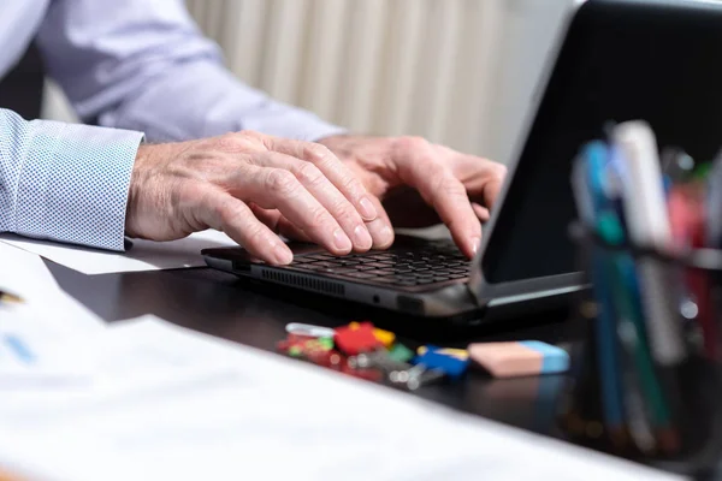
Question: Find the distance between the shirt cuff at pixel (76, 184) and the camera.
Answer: about 99.8 cm

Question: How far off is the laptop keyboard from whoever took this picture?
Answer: about 93.1 cm

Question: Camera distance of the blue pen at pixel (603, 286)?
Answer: about 61.9 cm

